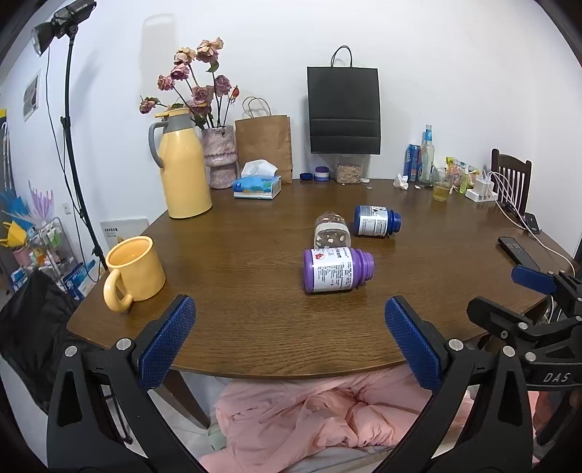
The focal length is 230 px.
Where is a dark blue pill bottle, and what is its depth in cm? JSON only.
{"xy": [376, 221], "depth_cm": 43.1}
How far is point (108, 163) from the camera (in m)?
0.854
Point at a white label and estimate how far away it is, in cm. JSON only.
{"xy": [336, 269], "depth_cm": 29.6}
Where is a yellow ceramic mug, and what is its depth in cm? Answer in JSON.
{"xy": [133, 271], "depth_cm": 28.1}
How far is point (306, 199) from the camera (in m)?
0.677
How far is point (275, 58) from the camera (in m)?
0.672
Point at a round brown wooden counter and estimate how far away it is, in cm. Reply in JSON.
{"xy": [254, 327], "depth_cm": 27.3}
